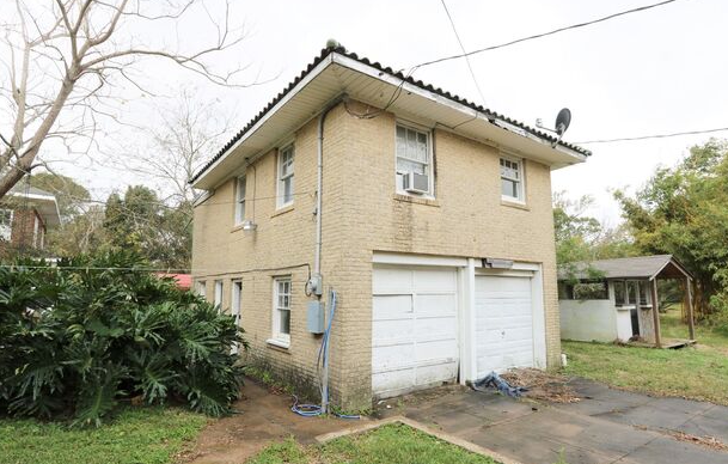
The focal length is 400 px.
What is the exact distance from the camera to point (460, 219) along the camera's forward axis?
8.03 metres

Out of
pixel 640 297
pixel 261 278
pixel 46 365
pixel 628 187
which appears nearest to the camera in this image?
pixel 46 365

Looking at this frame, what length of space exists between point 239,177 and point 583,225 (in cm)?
3298

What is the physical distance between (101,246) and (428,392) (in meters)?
20.2

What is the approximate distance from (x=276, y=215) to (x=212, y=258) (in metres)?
5.22

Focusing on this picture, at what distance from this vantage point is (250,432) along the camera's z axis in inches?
217

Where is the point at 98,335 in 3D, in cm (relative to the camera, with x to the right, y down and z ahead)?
(-374, 146, 571)

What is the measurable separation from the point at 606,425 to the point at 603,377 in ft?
11.5

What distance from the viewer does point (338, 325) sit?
21.0ft

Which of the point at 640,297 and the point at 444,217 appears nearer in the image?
the point at 444,217

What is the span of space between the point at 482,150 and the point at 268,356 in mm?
6413

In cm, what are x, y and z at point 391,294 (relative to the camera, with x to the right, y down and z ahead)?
(49, 112, 719)

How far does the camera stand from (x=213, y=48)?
10991 mm

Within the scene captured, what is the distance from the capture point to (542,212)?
9836mm

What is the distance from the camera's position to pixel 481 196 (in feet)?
27.9

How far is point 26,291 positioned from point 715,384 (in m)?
12.4

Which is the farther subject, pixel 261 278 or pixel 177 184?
pixel 177 184

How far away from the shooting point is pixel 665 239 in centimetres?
1931

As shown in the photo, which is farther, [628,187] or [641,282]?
[628,187]

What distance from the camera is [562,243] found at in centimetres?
1532

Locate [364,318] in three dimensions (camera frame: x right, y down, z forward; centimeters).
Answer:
(0, 140, 653)

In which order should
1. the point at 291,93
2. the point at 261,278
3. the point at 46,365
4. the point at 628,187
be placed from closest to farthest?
the point at 46,365
the point at 291,93
the point at 261,278
the point at 628,187

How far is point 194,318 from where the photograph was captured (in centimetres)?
680
